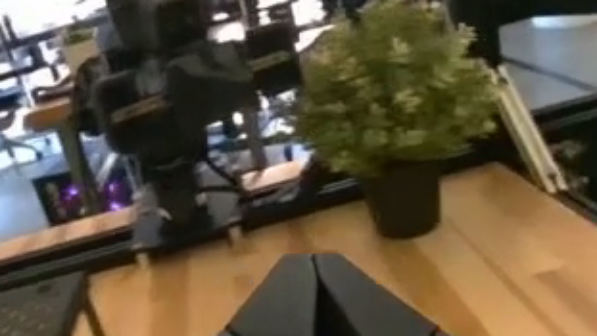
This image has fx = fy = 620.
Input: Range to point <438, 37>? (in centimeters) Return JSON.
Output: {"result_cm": 56.8}
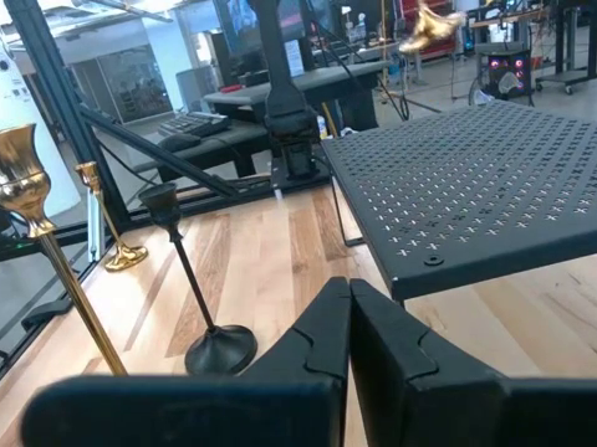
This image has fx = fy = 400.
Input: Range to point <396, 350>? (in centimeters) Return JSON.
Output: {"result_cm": 6.5}
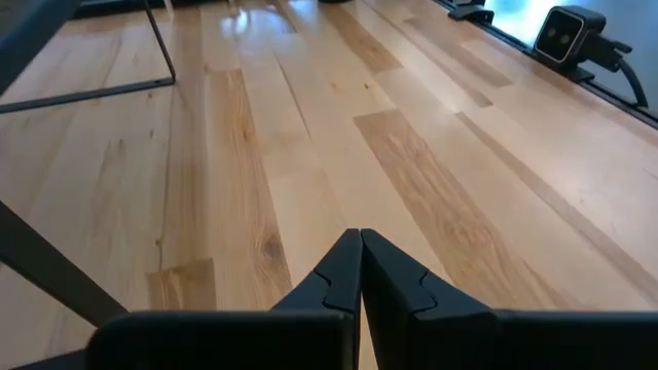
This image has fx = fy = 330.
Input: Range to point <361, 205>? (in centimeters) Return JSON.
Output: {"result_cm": 24.2}
